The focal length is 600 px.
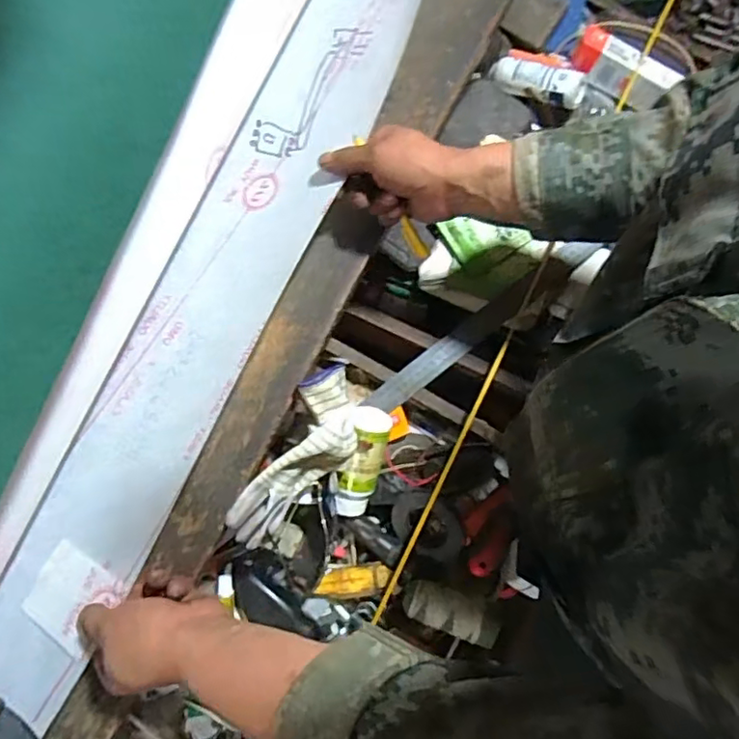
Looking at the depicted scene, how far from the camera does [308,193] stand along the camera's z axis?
0.562 meters

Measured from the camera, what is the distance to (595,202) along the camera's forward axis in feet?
1.494

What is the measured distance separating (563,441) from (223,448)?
325 millimetres

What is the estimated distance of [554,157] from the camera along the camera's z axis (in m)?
0.461

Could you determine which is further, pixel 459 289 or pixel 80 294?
pixel 459 289

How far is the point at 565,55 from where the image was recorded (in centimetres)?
74.2

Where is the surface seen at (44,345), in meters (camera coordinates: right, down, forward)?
(-0.238, -0.018, 0.445)

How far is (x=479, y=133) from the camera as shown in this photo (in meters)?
0.699

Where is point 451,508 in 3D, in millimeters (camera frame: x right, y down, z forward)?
(93, 156, 668)

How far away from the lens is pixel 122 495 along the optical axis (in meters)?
0.533

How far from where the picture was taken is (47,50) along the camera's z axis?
484 mm

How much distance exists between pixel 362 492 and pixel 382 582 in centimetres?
10.0

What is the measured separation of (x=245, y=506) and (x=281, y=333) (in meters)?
0.165

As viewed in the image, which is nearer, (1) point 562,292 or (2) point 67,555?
(2) point 67,555

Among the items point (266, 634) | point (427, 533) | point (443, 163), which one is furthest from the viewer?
point (427, 533)

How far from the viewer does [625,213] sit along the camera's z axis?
45.5 centimetres

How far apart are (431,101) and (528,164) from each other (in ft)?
0.673

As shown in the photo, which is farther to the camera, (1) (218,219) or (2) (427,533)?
(2) (427,533)

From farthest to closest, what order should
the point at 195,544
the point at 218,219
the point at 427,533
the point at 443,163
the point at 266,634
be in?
the point at 427,533, the point at 218,219, the point at 195,544, the point at 443,163, the point at 266,634

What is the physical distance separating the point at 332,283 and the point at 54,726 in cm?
45.0

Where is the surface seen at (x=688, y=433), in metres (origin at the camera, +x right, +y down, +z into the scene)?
(0.145, 0.029, 0.266)

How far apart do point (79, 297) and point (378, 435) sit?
30.2 cm

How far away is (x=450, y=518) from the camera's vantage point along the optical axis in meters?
0.664
